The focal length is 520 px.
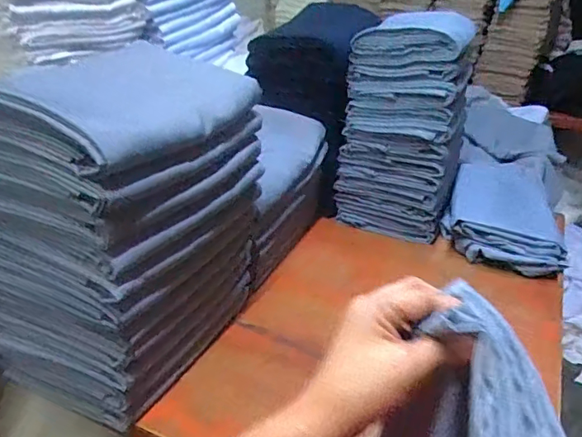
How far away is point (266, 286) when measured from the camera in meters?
1.104

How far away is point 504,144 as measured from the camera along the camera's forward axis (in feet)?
6.549

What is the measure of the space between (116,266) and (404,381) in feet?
1.422

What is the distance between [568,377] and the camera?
2.119m

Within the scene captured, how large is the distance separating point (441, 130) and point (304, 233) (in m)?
0.418

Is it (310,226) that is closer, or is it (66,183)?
(66,183)

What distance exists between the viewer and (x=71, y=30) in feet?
4.019

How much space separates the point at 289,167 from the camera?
3.488ft

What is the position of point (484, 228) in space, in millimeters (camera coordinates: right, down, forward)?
(458, 24, 1213)

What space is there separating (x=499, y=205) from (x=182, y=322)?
92.2 centimetres

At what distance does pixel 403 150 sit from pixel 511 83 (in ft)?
5.364

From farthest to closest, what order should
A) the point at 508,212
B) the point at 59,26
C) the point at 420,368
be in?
1. the point at 508,212
2. the point at 59,26
3. the point at 420,368

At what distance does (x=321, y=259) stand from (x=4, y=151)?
28.67 inches

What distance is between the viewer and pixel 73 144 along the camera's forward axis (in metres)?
0.591

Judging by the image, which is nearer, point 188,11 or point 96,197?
point 96,197

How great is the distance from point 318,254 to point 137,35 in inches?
29.33

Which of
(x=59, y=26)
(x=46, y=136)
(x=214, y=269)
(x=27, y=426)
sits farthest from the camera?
(x=59, y=26)

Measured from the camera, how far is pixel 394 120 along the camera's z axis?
4.039 ft

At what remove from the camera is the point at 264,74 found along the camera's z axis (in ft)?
4.420

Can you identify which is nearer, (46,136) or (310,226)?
(46,136)

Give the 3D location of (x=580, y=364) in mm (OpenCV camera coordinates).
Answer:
(1227, 619, 2140)

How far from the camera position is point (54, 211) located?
65.3 centimetres

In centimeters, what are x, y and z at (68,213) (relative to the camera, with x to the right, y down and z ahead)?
(-26.6, -0.6, 64.3)
